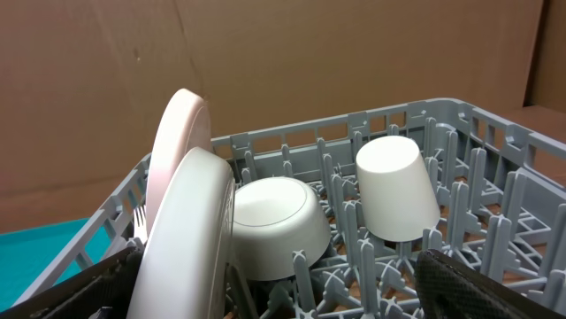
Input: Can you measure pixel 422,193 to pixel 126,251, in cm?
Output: 24.8 centimeters
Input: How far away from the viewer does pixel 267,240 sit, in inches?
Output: 9.8 inches
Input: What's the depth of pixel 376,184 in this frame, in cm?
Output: 26.2 centimeters
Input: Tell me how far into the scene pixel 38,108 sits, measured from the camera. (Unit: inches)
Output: 23.2 inches
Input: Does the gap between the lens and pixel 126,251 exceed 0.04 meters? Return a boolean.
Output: true
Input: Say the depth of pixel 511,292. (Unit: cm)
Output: 6.4 centimeters
